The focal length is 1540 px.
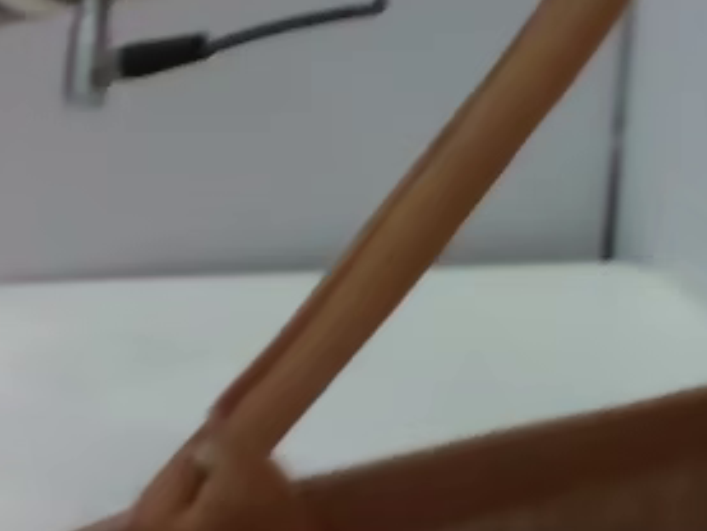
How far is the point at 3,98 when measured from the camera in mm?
844

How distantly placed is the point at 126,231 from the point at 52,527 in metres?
0.333

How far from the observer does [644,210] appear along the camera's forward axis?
922mm

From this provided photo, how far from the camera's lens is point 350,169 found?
35.72 inches

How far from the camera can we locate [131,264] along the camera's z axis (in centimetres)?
88.8

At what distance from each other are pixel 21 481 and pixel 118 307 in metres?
0.221

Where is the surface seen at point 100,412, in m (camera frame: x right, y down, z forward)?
(-0.111, 0.064, 0.677)

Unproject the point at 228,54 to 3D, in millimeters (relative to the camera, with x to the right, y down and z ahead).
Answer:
(-70, -118, 869)

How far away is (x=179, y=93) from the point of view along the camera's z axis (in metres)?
0.868

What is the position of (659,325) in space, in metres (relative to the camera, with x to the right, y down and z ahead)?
(0.164, 0.032, 0.825)

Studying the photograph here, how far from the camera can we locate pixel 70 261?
2.883 ft

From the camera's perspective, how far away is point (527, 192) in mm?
943

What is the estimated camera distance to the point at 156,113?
2.846 ft

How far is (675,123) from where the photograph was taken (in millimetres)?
881
